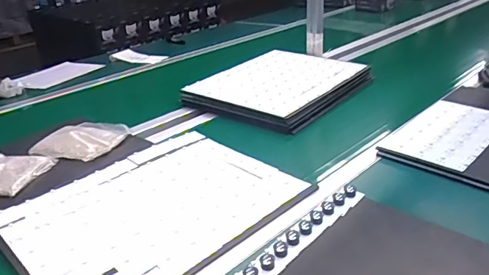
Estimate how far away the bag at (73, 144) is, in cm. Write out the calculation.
Edges: (28, 152), (130, 132)
Actual size ≈ 23.8 cm
Size in pixels = √((130 − 28)² + (152 − 132)²) = 104 px
Focal length ≈ 440 px
Distance = focal length × actual size / size in pixels = 440 × 23.8 / 104 = 100.7 cm
